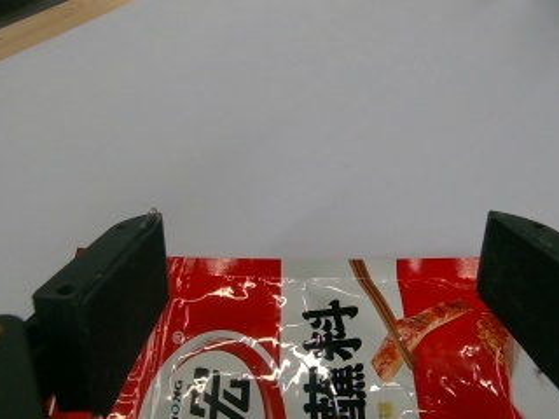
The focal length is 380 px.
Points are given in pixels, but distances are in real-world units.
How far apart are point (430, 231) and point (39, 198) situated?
0.236m

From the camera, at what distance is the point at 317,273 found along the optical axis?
0.192m

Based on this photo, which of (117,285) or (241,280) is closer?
(117,285)

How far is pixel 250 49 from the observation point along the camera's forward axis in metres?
0.304

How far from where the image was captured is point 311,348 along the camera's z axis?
174mm

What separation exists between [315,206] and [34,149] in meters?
0.194

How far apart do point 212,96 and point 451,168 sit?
0.563ft

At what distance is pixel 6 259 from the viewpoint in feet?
0.700

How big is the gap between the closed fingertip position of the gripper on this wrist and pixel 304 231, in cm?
10.2

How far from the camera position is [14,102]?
0.925 feet

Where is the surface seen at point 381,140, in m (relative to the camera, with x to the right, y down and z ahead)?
(0.067, -0.045, 0.249)

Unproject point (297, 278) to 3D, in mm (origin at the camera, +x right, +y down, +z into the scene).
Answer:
(9, 35, 192)

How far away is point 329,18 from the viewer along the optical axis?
0.323 meters

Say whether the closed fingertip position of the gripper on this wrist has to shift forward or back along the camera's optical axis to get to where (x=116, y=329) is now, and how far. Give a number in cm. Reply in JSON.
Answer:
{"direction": "back", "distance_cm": 4.1}

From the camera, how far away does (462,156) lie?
0.240m

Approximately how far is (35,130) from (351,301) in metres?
0.244

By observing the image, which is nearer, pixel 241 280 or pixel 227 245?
pixel 241 280

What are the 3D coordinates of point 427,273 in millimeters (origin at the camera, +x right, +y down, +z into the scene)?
(72, 31, 183)

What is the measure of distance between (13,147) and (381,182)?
247 mm

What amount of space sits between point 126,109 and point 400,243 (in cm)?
21.0

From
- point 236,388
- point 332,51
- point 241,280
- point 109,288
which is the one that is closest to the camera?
point 109,288

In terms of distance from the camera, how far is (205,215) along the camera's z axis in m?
0.224

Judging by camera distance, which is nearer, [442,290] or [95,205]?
[442,290]

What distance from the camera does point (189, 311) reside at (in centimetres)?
18.4

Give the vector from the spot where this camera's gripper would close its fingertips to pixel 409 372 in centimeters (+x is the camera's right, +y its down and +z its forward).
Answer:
(4.4, 6.1, 4.5)

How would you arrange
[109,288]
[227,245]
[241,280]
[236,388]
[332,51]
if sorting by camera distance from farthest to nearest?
[332,51] → [227,245] → [241,280] → [236,388] → [109,288]

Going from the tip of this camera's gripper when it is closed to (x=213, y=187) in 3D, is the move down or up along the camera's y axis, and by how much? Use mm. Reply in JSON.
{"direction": "up", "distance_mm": 21}
